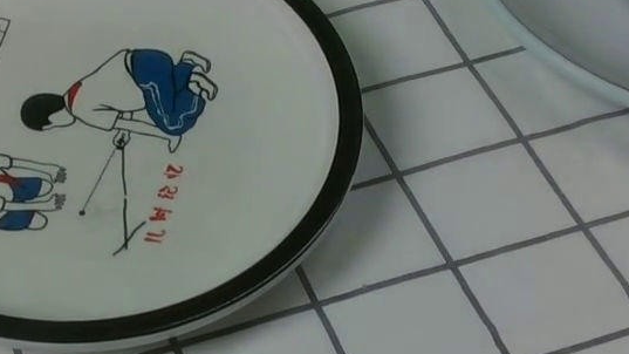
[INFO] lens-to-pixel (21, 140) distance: 14.3 inches.
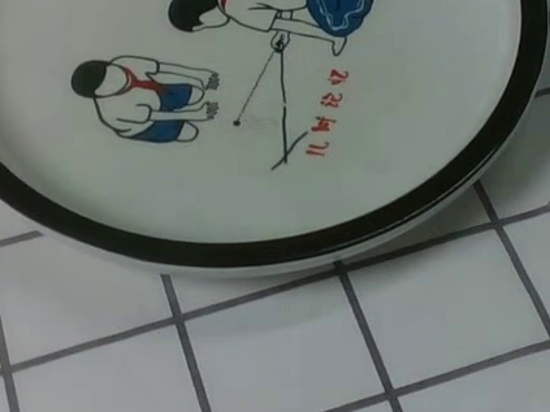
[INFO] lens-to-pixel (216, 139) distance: 13.9 inches.
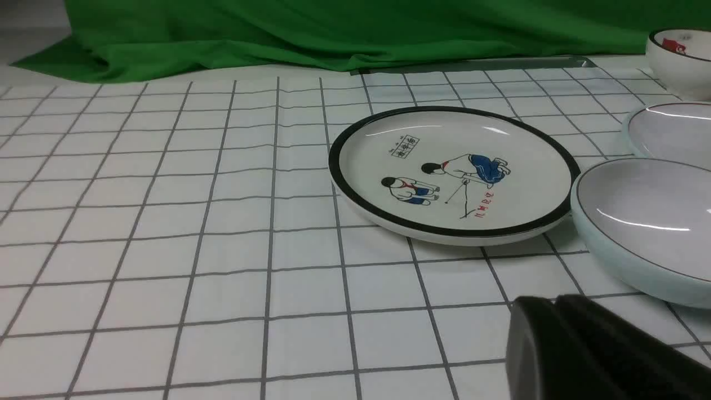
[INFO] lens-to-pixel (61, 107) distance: 20.0 inches.
